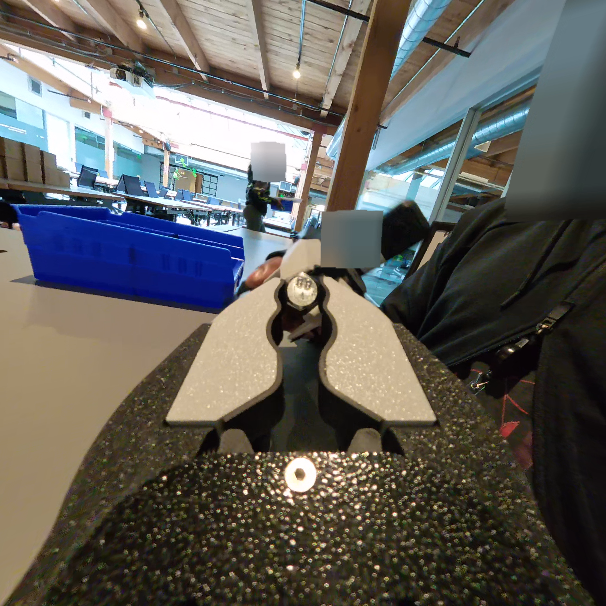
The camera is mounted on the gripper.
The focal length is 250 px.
Which is the closer of the two, point (45, 35) or point (252, 336)?
[A] point (252, 336)
[B] point (45, 35)
=> [A]
camera to point (103, 385) distance pls
[A] 0.10 metres
[B] 0.22 metres
[C] 0.05 metres
=> [B]
What's the distance between point (252, 336) and point (103, 385)?
[A] 0.21 metres
[B] 0.33 metres
=> [A]
Could you estimate how far point (289, 0) is from the camera?
[A] 1.61 metres
[B] 3.12 metres
[C] 0.83 metres
=> [B]
What's the z-distance of point (450, 412) from the camera?
[A] 0.15 metres
[B] 0.10 metres
[C] 0.07 metres
=> [C]
depth from camera for point (488, 36)
[A] 17.92 metres
[B] 2.51 metres
[C] 4.83 metres
[D] 9.30 metres
=> [B]
If I'm looking through this camera, how far away is point (412, 92)?
[A] 2.35 metres
[B] 3.84 metres
[C] 1.44 metres
=> [B]
